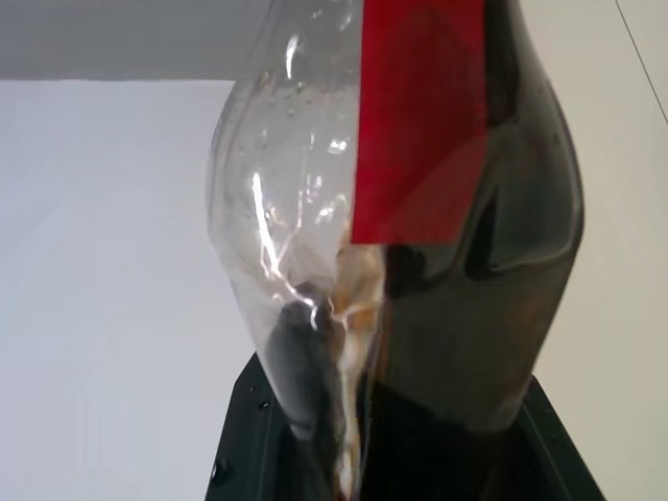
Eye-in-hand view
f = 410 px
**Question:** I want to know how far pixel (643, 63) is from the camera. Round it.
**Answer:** About 33 cm.

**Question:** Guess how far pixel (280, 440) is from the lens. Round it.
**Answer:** Around 7 cm.

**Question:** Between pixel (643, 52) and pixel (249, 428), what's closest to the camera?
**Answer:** It looks like pixel (249, 428) is nearer.

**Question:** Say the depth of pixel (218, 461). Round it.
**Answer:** It's 6 cm away.

